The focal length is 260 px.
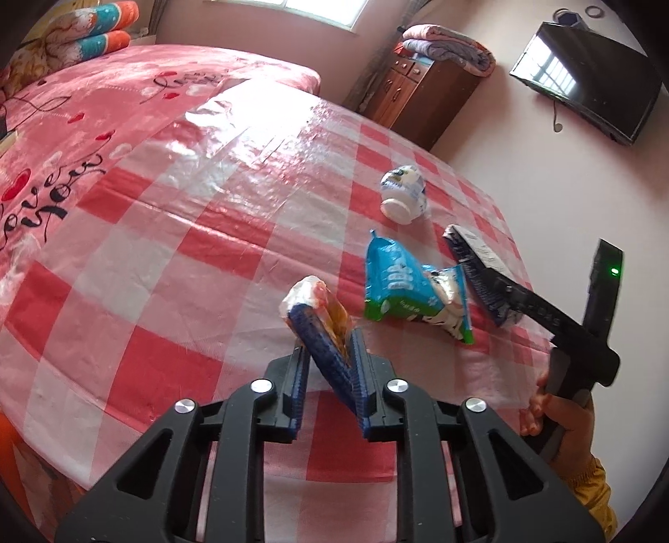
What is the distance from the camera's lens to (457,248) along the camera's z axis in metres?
0.27

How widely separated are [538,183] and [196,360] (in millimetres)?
1063

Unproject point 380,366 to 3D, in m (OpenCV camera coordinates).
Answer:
(0.019, 0.035, 0.091)

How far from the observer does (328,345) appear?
3.85 inches

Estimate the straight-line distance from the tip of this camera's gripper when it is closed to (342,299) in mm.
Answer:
52

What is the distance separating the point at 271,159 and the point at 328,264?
0.440 feet

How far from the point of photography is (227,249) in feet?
0.54

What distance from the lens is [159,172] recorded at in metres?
0.17

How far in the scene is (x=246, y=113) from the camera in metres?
0.28

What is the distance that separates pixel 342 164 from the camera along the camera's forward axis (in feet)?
0.95

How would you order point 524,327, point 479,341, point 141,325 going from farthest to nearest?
point 524,327
point 479,341
point 141,325

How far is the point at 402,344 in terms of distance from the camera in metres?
0.18

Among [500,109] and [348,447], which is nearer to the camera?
[348,447]

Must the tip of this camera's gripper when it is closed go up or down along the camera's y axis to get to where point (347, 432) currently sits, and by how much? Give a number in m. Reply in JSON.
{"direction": "down", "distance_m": 0.058}

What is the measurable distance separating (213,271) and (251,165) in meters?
0.13

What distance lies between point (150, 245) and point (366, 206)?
0.20 meters

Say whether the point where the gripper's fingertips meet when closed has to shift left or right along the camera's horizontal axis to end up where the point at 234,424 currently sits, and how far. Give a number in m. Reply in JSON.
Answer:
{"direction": "left", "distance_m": 0.026}

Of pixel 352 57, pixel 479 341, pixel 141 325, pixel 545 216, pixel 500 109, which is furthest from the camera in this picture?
pixel 352 57

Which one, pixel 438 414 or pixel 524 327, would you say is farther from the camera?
pixel 524 327

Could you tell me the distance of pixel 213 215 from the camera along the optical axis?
0.17 m

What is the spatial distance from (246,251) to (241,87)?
1.163ft

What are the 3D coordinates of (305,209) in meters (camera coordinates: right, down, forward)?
(-0.022, -0.055, 0.217)

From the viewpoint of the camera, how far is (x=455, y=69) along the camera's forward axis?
0.97 meters

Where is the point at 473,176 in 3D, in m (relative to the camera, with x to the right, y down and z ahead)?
(0.684, -0.468, 1.030)

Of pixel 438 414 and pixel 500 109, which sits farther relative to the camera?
pixel 500 109

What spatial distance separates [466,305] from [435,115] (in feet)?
5.00

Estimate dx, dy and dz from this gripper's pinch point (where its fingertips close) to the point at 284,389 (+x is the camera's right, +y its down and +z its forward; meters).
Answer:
(-0.015, 0.004, -0.053)
